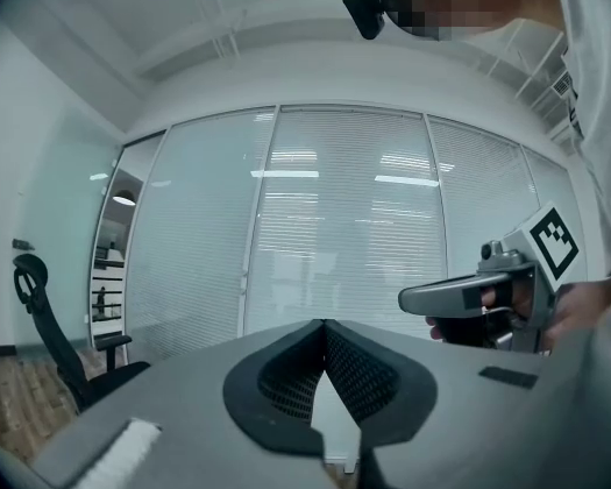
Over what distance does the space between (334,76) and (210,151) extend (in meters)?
1.217

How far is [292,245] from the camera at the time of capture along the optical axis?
3.106 ft

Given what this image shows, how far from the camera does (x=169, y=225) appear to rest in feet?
3.547

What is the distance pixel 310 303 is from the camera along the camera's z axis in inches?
34.88

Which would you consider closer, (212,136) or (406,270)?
(406,270)

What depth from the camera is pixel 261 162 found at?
1063 mm

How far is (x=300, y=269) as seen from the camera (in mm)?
920

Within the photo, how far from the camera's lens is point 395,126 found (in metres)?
0.993

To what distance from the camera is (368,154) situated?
38.57 inches

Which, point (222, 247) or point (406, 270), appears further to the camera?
point (222, 247)

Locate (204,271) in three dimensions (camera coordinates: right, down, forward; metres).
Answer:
(-0.611, 0.168, 0.989)

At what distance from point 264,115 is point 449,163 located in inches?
54.48

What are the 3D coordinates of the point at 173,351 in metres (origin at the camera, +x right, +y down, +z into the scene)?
(-0.875, 0.708, 0.930)

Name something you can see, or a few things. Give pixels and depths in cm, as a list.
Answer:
- point (325, 327): 10.3 cm

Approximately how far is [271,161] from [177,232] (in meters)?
0.794

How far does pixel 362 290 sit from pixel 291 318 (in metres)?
0.395

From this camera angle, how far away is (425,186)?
89.4 cm
